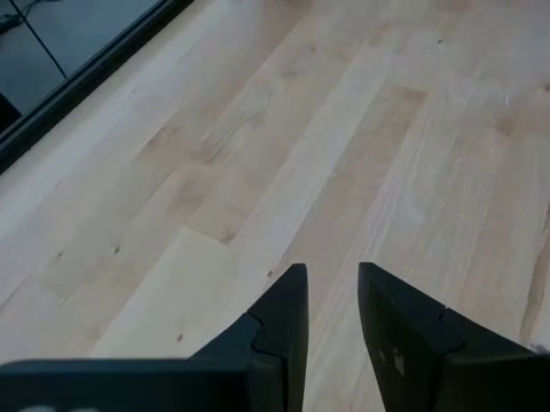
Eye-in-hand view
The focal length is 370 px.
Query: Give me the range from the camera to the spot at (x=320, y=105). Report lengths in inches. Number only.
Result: 15.7
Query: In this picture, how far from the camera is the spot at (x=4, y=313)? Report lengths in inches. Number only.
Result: 12.1
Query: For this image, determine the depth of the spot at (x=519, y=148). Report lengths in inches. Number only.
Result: 13.6
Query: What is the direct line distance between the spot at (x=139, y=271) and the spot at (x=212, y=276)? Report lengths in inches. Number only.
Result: 2.5
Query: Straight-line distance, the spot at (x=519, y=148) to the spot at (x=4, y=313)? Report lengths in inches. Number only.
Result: 18.9
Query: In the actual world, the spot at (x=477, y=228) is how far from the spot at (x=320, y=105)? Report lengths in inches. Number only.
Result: 7.9
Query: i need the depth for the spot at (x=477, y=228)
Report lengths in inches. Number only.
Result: 12.1
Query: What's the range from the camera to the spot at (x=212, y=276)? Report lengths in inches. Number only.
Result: 12.1
